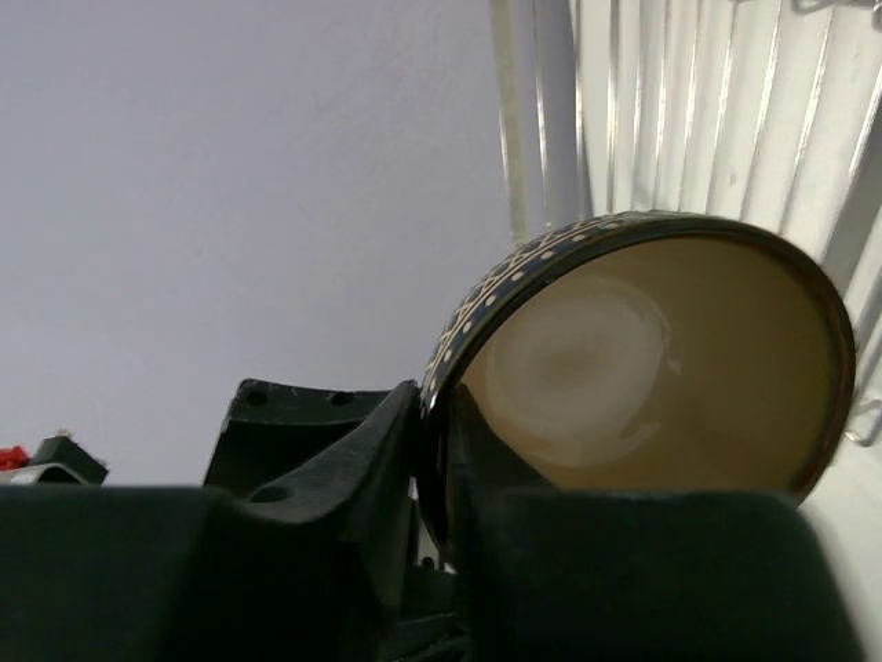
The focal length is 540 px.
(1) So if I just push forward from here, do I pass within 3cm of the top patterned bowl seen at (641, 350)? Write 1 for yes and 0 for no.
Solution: 0
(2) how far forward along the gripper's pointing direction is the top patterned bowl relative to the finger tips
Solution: 2.4cm
